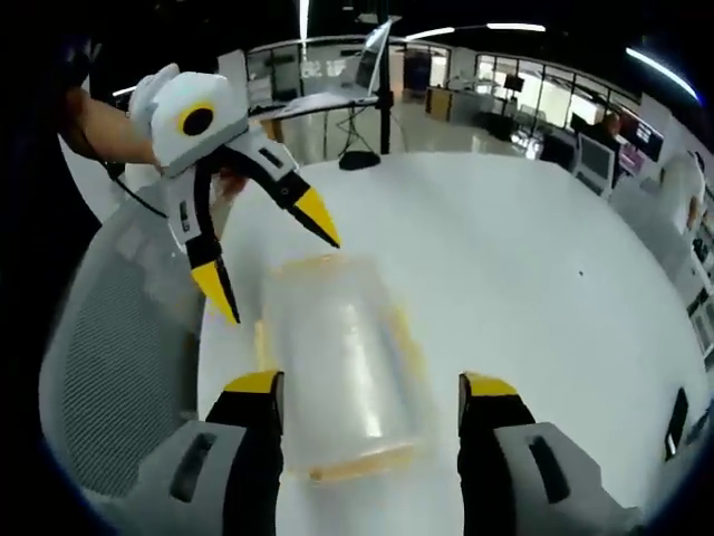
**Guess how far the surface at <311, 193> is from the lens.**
About 170 mm

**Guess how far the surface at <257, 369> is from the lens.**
About 216 mm

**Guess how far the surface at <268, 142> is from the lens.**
About 161 mm

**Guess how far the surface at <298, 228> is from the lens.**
About 367 mm

